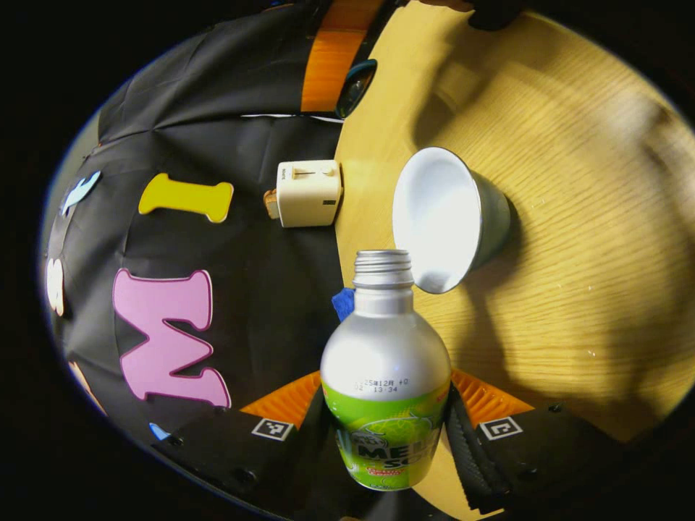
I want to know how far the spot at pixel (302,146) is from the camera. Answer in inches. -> About 22.3 in
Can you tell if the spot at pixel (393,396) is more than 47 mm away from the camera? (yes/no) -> Yes
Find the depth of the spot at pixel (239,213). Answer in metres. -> About 0.551 m
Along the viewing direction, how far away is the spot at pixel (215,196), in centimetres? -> About 52.5 cm
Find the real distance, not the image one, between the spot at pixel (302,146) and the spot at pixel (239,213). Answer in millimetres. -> About 264 mm
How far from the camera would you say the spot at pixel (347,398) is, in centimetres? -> About 7.6 cm
